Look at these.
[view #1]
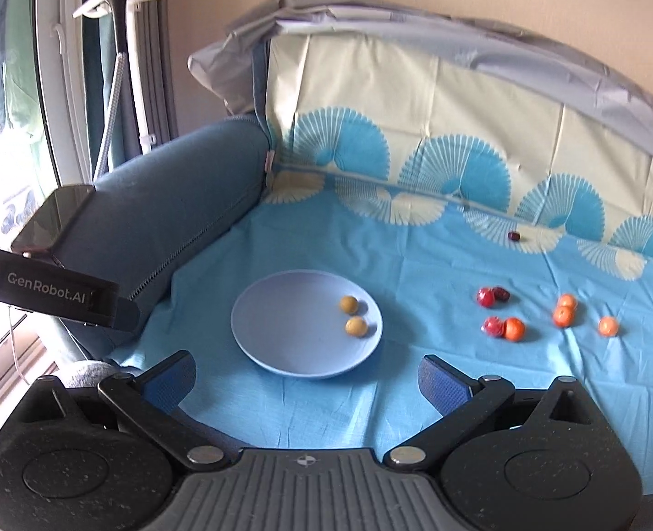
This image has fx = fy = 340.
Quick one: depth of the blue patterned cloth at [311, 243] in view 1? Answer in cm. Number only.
62.7

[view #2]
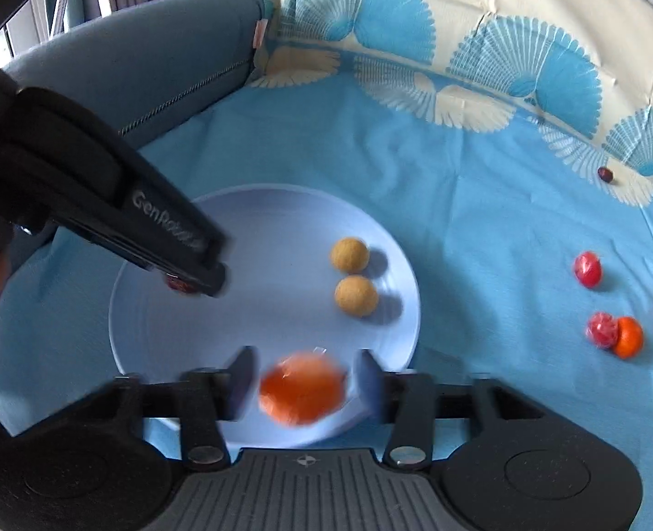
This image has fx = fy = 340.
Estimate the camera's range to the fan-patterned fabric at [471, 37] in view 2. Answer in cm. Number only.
40.4

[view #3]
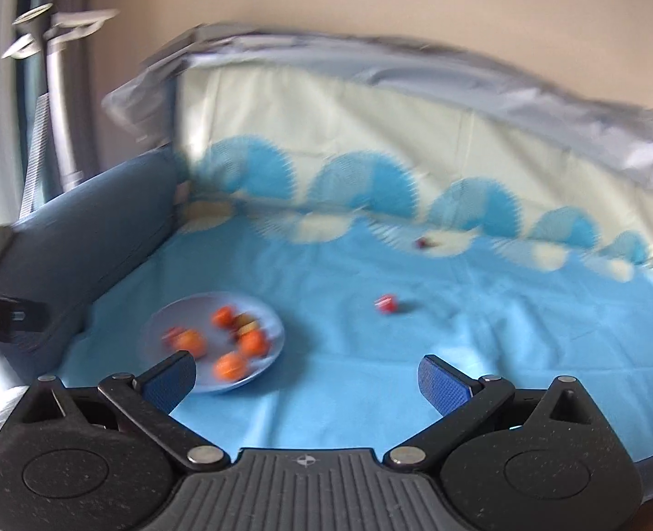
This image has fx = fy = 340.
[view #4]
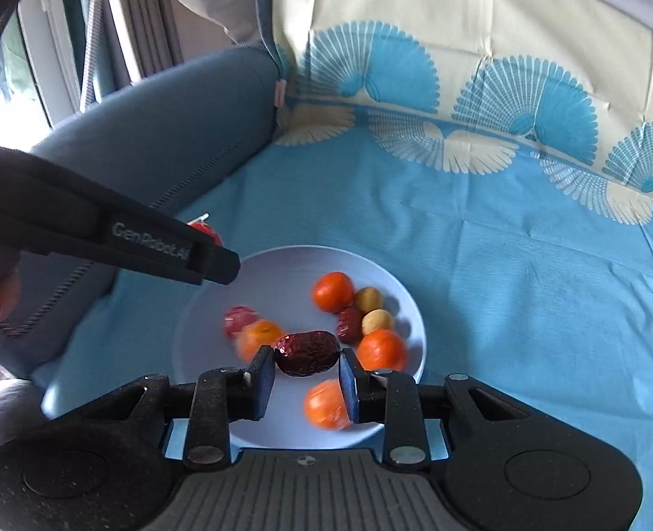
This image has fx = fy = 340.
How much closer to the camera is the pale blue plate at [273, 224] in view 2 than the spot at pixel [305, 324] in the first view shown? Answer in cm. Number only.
19.6

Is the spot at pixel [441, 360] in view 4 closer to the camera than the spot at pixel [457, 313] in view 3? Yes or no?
yes

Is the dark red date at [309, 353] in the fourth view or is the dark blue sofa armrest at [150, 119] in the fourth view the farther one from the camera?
dark blue sofa armrest

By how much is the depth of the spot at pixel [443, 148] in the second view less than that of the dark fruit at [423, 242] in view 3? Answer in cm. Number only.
39.2

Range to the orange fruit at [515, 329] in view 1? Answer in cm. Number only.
43.8

